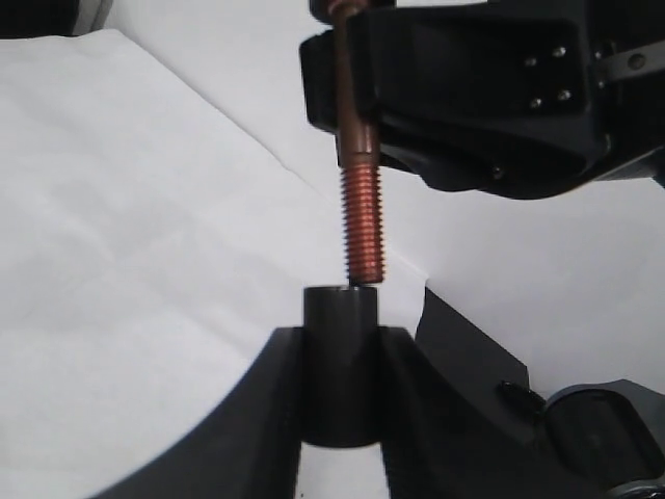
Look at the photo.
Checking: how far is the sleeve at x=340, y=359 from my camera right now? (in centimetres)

10.6 centimetres.

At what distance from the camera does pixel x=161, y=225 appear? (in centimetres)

50.5 centimetres.

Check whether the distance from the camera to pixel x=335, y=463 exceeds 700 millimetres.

No.

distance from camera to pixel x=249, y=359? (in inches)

17.5 inches.

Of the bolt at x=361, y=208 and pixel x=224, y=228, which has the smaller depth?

The bolt at x=361, y=208.

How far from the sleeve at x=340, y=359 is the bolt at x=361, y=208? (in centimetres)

3.4 centimetres.

